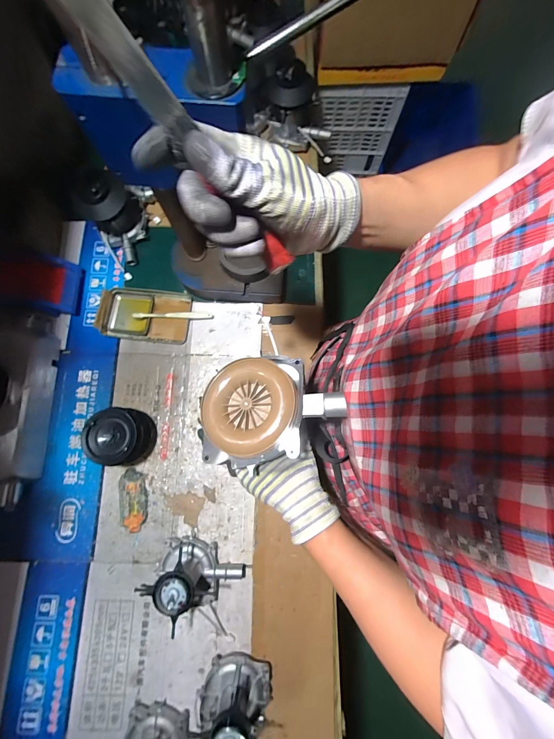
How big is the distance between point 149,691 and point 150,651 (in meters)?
0.058

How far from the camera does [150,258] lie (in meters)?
0.701

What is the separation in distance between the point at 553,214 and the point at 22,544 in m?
0.877

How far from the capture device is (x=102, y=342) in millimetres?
647

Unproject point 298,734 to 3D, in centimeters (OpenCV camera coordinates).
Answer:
(3.9, 64.1, 50.5)

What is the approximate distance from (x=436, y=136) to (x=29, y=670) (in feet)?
8.730

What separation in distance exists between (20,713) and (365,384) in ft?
2.777

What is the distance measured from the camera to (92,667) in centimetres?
52.8

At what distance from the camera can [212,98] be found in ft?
0.979

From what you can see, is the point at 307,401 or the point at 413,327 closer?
the point at 413,327

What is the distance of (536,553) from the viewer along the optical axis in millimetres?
111

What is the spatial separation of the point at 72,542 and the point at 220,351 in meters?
0.479

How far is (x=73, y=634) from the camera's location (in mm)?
538

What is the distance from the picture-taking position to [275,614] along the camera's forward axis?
546 millimetres

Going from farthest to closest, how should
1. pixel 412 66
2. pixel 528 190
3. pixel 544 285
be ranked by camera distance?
pixel 412 66
pixel 528 190
pixel 544 285

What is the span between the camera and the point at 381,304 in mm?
237

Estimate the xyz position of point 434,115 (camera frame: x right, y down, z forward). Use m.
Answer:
(0.871, -1.407, 1.593)

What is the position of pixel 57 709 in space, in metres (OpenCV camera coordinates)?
(-0.393, 0.608, 0.514)

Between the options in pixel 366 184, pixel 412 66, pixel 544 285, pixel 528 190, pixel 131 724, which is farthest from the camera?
pixel 412 66

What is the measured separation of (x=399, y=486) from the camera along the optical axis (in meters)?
0.177

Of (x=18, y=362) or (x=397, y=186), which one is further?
(x=18, y=362)

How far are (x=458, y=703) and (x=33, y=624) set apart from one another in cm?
71.7

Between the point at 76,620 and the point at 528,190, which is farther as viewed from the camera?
the point at 76,620
